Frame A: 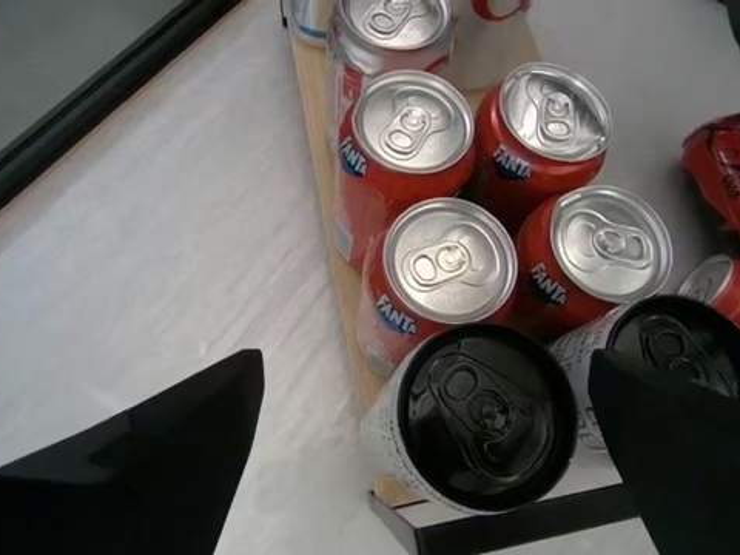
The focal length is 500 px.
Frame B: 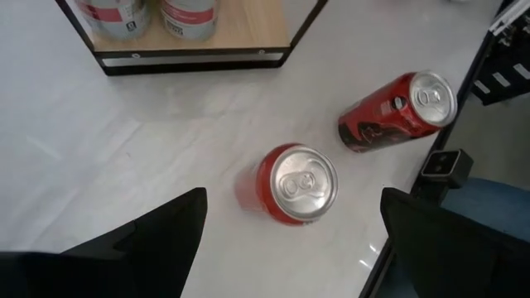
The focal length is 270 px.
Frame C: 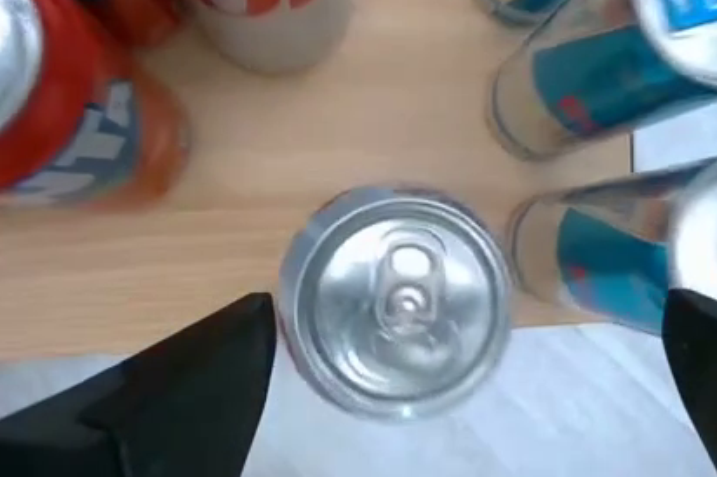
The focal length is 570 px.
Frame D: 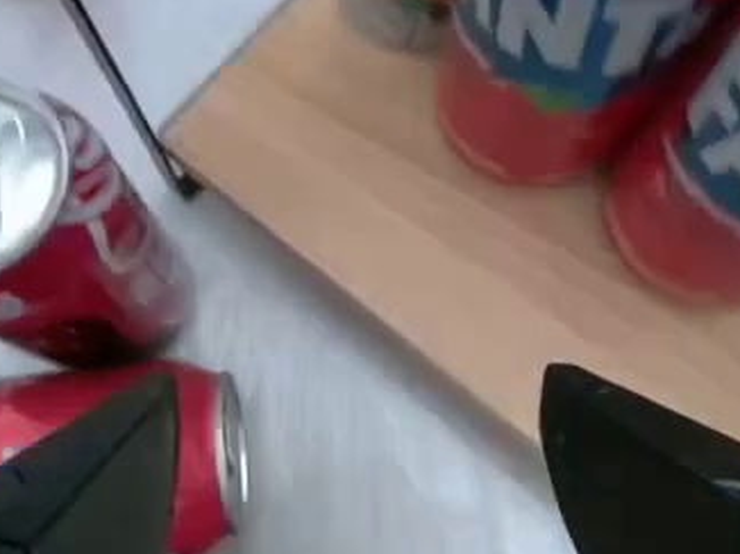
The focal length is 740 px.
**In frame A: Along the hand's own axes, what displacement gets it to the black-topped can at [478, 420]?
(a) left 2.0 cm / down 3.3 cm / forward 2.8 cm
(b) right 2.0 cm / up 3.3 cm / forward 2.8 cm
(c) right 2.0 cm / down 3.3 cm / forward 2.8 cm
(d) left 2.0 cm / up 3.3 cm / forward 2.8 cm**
(c)

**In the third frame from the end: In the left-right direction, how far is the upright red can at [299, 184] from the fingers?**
Right 1.2 cm

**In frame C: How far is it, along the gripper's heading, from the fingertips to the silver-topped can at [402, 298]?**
1.9 cm

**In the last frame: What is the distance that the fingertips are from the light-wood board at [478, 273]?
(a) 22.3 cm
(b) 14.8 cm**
(b)

